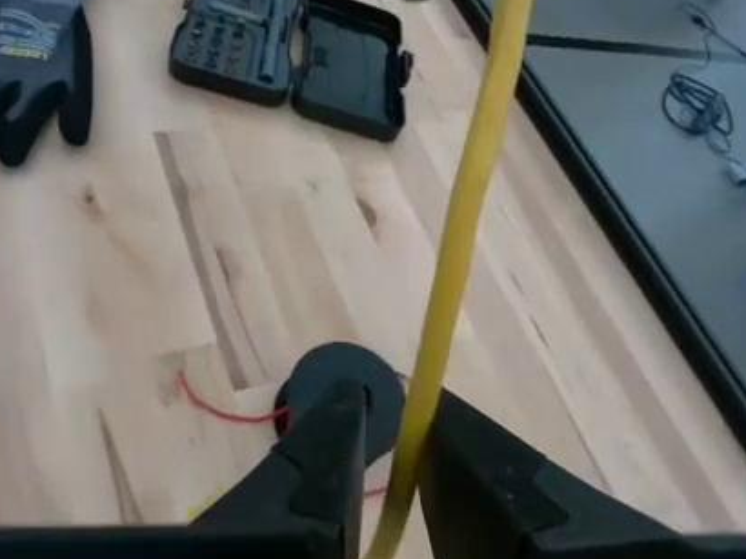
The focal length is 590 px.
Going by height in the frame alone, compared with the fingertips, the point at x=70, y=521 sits lower.
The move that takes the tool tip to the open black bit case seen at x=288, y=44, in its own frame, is 4.9 cm to the left, 8.4 cm up and 42.0 cm forward.
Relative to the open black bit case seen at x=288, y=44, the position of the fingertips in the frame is lower.
